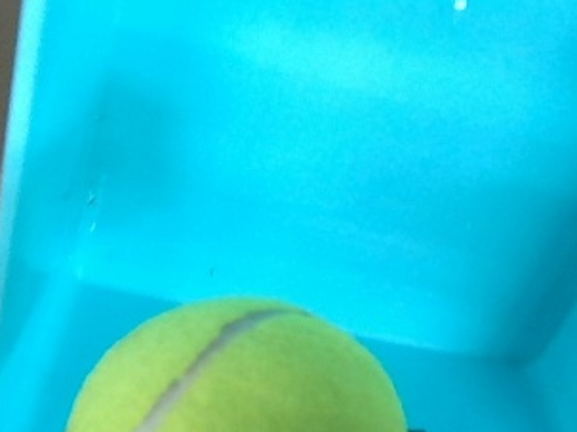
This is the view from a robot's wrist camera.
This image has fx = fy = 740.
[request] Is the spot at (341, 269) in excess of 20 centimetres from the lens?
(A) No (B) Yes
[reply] (B) Yes
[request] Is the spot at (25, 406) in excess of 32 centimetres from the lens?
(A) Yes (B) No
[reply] (B) No
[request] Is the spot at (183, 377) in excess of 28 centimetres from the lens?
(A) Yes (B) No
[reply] (B) No
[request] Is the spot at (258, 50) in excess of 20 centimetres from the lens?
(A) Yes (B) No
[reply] (A) Yes
